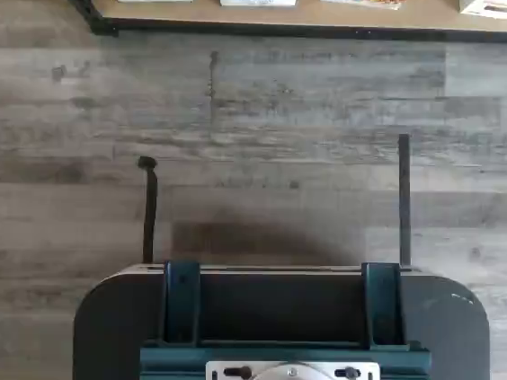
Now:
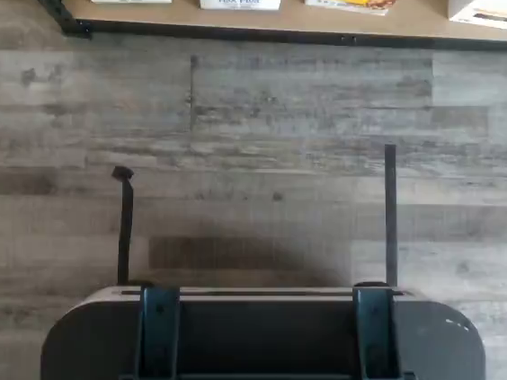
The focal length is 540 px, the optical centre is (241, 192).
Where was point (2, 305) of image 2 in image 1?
[35, 287]
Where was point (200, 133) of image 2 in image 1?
[220, 124]
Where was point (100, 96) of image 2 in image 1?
[126, 90]
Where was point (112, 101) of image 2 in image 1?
[138, 94]
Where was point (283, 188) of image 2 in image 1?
[300, 176]
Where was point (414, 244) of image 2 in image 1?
[428, 230]
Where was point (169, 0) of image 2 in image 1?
out of view
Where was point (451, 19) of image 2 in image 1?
[462, 12]
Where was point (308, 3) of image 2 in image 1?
out of view
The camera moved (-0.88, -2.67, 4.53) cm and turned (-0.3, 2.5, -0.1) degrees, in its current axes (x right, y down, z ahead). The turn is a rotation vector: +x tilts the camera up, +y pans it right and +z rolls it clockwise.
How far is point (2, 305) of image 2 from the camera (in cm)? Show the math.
Same point in image 1: (35, 287)
Lens distortion: small
Corrected for the turn = (35, 287) rotated by (0.3, -2.5, 0.1) degrees = (8, 285)
Disparity in y = 285 - 305 = -20 px
Pixels from centre = 285 - 192 = 93 px
Depth = (focal length × move down - pixels from centre × move ahead) / disparity = (540 × (-2.67) - 93 × 4.53) / (-20) = (-1441.8 - 421.29) / (-20) = -1863.09 / (-20) = 93.2 cm
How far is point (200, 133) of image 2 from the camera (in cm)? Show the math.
Same point in image 1: (220, 124)
Lens distortion: small
Corrected for the turn = (220, 124) rotated by (0.3, -2.5, 0.1) degrees = (196, 121)
Disparity in y = 121 - 133 = -12 px
Pixels from centre = 121 - 192 = -71 px
Depth = (focal length × move down - pixels from centre × move ahead) / disparity = (540 × (-2.67) - (-71) × 4.53) / (-12) = (-1441.8 - (-321.63)) / (-12) = -1120.17 / (-12) = 93.3 cm
